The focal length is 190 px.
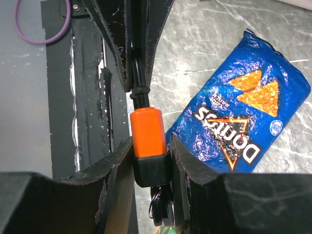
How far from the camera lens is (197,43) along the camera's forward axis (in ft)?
1.337

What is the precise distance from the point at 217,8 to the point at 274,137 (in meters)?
0.296

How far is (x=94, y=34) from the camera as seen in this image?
0.410 m

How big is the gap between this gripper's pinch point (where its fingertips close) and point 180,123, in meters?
0.207

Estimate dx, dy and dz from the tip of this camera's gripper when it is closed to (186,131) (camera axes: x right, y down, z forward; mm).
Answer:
(54, 10, 199)

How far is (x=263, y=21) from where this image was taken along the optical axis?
1.362ft

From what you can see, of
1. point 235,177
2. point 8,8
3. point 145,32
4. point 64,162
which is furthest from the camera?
point 8,8

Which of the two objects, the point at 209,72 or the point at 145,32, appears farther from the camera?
the point at 209,72

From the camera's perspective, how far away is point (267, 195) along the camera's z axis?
0.032 m

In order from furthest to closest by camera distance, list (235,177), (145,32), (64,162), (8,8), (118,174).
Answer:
(8,8), (64,162), (145,32), (118,174), (235,177)

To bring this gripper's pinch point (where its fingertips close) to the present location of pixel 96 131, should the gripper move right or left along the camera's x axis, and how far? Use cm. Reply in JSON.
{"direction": "left", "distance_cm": 11.9}

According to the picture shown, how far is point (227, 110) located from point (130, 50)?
0.284 meters

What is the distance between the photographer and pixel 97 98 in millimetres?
389

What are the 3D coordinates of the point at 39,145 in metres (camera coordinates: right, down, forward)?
(-0.236, 0.058, 0.374)

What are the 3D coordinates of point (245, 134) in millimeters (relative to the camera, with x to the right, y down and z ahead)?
(154, 33, 342)

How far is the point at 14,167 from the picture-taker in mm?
368

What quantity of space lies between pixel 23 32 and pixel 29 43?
0.101ft

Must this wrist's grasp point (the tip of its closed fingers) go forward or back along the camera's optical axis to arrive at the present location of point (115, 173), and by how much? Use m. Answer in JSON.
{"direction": "back", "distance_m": 0.070}

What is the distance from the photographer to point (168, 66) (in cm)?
40.0

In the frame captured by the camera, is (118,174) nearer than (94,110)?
Yes

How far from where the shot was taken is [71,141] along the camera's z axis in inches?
14.72

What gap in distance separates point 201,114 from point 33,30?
0.396 m

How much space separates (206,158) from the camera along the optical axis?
0.337 metres

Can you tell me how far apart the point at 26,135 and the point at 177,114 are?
0.992ft

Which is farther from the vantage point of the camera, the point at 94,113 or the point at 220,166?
the point at 94,113

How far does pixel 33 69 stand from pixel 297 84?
0.524 m

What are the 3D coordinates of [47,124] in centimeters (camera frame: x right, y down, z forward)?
(-22.3, 1.8, 37.9)
